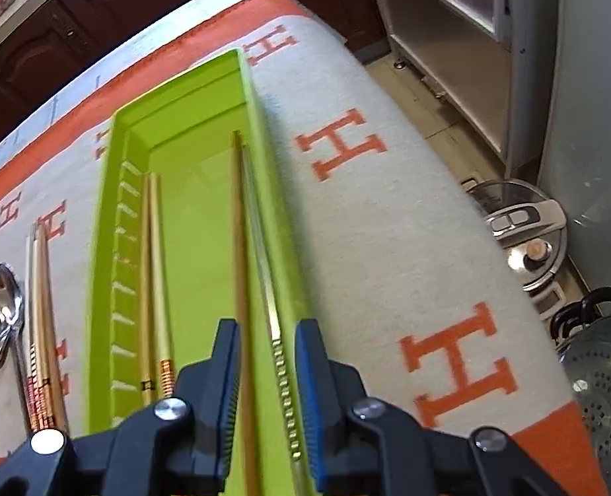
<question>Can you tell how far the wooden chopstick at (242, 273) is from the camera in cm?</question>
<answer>22.5cm</answer>
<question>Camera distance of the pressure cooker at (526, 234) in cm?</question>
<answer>66.9cm</answer>
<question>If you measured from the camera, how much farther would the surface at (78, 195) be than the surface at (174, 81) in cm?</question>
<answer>5.8cm</answer>
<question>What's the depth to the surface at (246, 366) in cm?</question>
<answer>20.0cm</answer>
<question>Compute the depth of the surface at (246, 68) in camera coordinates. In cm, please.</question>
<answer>24.4cm</answer>
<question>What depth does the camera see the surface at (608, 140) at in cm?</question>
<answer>42.9cm</answer>
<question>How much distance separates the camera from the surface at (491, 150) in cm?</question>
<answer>90.7cm</answer>
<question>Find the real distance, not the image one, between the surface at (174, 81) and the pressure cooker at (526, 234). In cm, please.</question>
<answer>65.4cm</answer>
